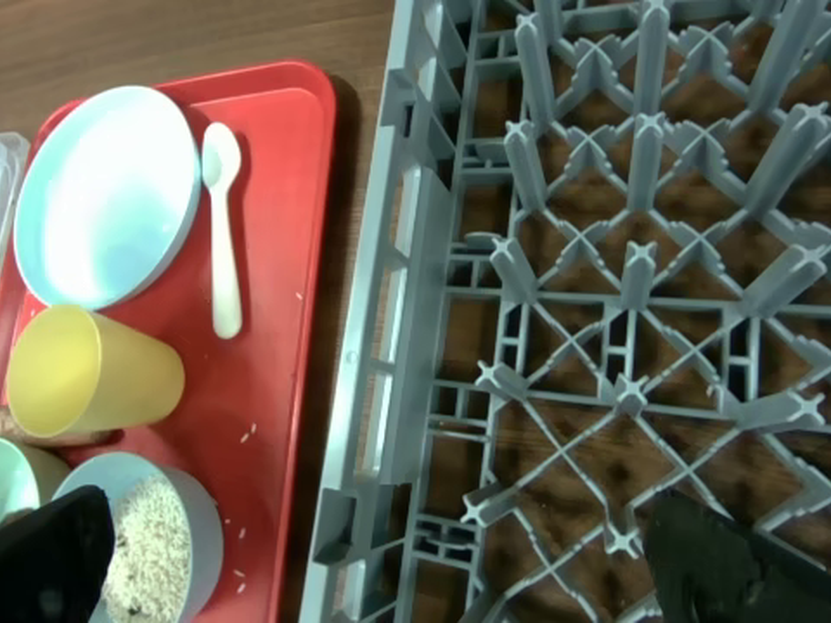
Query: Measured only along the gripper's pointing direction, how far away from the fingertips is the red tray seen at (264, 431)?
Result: About 8.5 inches along the axis.
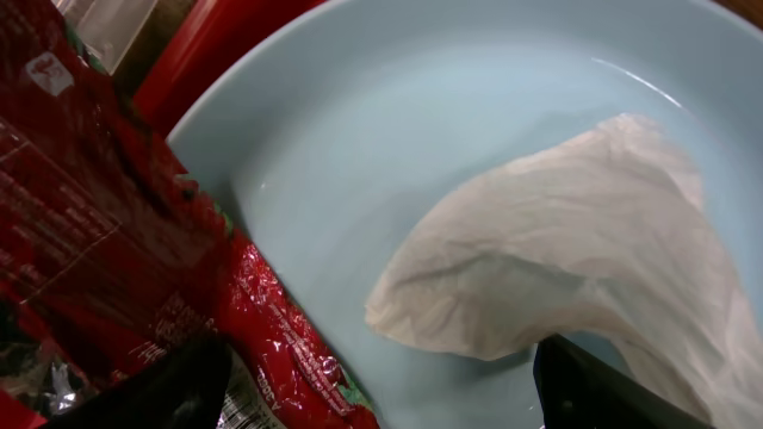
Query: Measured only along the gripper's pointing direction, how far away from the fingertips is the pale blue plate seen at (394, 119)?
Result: About 1.2 inches along the axis.
